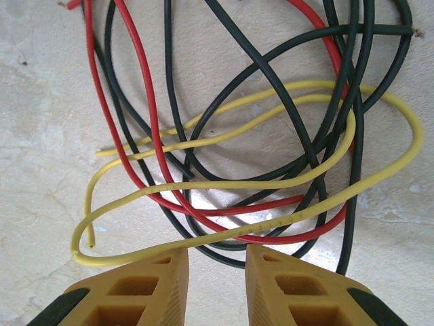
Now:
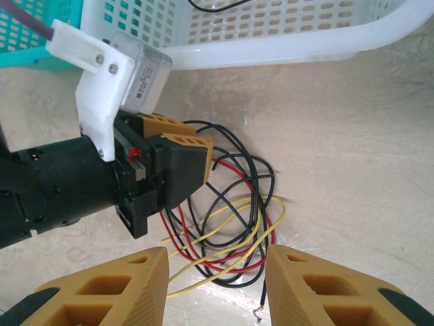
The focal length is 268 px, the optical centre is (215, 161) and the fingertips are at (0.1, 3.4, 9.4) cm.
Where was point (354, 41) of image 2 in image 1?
out of view
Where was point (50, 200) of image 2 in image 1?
out of view
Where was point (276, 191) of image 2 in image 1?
[404, 77]
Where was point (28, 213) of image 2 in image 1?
out of view
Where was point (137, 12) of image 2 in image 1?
out of view
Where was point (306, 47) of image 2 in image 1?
out of view
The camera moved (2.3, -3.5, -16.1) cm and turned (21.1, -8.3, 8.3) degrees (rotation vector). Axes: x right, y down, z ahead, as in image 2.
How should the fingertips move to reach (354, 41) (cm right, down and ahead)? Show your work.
Same point in image 1: out of view, so can't triangulate
Estimated depth ≈ 14.0 cm
Right of the camera = (x - centre x) × depth / focal length = (354 - 215) × 14.0 / 268 = 7.3 cm
Down from the camera = (y - centre y) × depth / focal length = (41 - 161) × 14.0 / 268 = -6.3 cm
From the fingertips = (right, down, depth) - fingertips = (7.3, -6.3, 14.0) - (0.1, 3.4, 9.4) = (7.2, -9.7, 4.6) cm
If I closed now, would that point be between the fingertips? no
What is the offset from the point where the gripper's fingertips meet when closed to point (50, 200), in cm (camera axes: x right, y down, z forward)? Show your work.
Same point in image 1: out of view, so can't triangulate
Estimated depth ≈ 15.9 cm
Right of the camera = (x - centre x) × depth / focal length = (50 - 215) × 15.9 / 268 = -9.8 cm
Down from the camera = (y - centre y) × depth / focal length = (200 - 161) × 15.9 / 268 = 2.3 cm
From the fingertips = (right, down, depth) - fingertips = (-9.8, 2.3, 15.9) - (0.1, 3.4, 9.4) = (-9.9, -1.1, 6.5) cm
If I closed now, would that point be between the fingertips? no
